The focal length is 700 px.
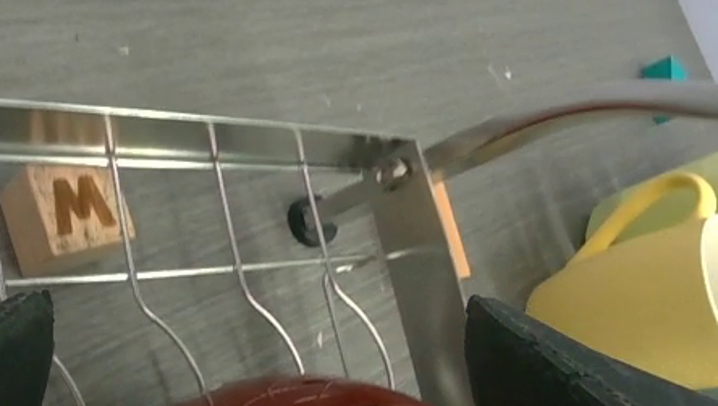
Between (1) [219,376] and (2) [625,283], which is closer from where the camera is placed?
(1) [219,376]

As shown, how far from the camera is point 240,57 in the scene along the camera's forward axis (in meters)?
0.321

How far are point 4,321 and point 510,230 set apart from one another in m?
0.344

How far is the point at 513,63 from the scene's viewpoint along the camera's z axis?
19.52 inches

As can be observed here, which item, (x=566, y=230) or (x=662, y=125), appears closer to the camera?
(x=566, y=230)

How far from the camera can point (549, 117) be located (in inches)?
8.91

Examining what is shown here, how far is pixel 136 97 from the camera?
27.4 cm

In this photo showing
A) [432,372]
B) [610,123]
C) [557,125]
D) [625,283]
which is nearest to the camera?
[557,125]

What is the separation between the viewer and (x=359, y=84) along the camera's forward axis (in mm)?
374

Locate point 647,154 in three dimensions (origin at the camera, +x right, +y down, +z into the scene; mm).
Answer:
(229, -39, 597)

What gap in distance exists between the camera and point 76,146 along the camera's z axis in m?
0.195

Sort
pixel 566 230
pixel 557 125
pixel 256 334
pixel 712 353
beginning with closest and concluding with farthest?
pixel 557 125
pixel 256 334
pixel 712 353
pixel 566 230

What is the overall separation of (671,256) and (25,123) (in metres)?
0.292

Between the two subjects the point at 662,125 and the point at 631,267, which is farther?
the point at 662,125

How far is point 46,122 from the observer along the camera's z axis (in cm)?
18.2

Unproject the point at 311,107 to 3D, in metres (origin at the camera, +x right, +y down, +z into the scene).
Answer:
(-0.024, -0.047, 0.343)

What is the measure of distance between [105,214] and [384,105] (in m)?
0.199

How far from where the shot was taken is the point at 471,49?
46.4 centimetres

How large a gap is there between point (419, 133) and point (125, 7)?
0.582 ft

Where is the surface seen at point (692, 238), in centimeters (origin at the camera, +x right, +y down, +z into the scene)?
(15.4, 1.7, 34.6)

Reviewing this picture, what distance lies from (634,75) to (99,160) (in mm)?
545

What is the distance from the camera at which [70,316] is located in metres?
0.226

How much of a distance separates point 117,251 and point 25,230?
0.140 feet
